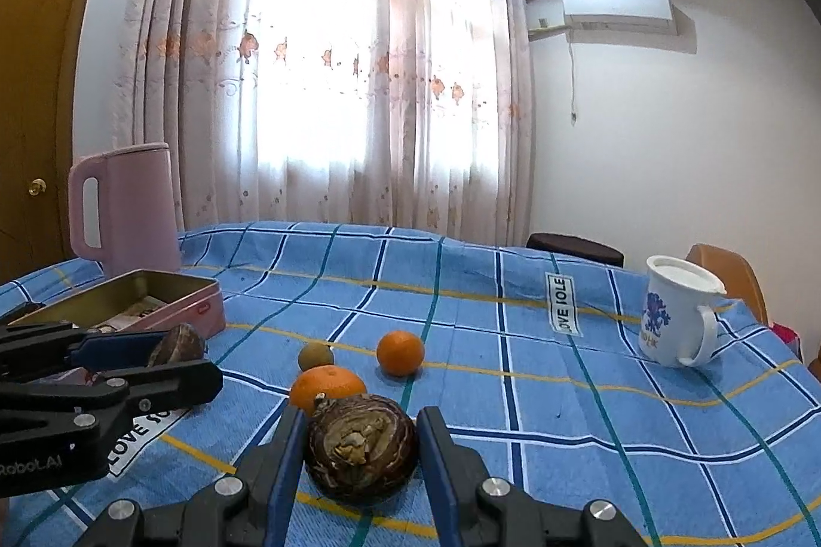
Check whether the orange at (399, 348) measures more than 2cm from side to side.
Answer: Yes.
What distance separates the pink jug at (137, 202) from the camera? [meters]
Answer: Roughly 0.46m.
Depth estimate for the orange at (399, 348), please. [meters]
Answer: Roughly 0.27m.
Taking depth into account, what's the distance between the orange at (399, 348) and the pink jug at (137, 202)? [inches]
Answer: Roughly 18in.
